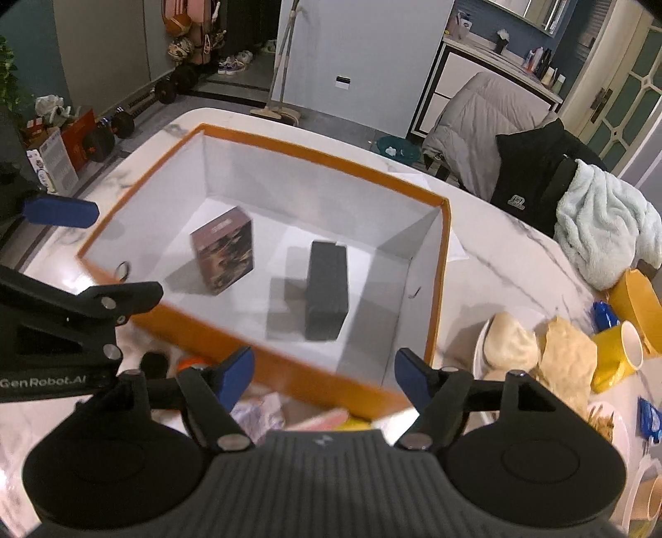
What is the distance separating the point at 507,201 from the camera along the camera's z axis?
2.307 feet

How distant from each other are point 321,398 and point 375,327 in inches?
4.36

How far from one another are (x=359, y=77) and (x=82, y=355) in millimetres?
1919

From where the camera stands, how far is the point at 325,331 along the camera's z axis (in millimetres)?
295

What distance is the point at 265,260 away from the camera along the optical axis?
35.8 centimetres

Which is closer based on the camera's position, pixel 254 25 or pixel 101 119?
pixel 101 119

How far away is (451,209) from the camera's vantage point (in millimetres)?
474

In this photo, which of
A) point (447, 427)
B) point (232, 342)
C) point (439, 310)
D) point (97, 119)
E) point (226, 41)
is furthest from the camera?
point (226, 41)

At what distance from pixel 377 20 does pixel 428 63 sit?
37.0 cm

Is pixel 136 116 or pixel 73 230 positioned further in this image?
pixel 136 116

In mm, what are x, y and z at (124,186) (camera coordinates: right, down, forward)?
(-317, -146, 397)

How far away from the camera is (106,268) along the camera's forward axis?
23.6 cm

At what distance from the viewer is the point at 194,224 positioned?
1.210ft

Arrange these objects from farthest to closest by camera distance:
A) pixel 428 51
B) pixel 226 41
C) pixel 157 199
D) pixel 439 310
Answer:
pixel 226 41
pixel 428 51
pixel 157 199
pixel 439 310

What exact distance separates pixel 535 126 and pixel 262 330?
0.809m

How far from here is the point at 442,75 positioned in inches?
54.17

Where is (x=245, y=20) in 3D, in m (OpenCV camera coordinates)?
(-0.767, -2.459, 2.099)

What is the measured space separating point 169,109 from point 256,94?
0.663m

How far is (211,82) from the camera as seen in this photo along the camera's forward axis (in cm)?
207.3

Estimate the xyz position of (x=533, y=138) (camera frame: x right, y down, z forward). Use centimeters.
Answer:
(52.0, -35.6, 59.2)

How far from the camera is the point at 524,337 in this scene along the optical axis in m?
0.279

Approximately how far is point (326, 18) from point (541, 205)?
154.5cm

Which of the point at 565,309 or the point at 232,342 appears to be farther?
the point at 565,309
